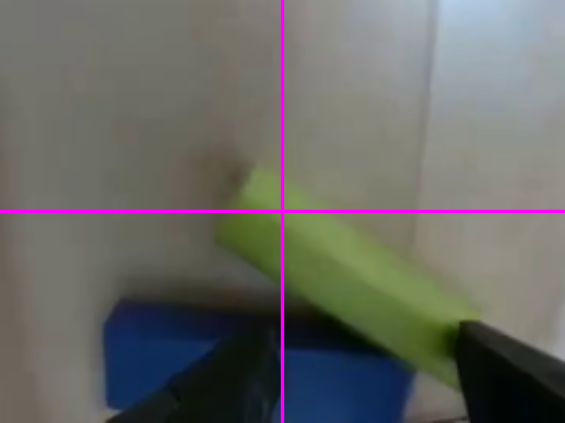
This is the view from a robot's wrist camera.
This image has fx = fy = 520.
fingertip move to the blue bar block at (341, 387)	0.007 metres left / 0.020 metres down / 0.012 metres forward
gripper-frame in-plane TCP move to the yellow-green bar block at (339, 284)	0.008 metres left / 0.013 metres up
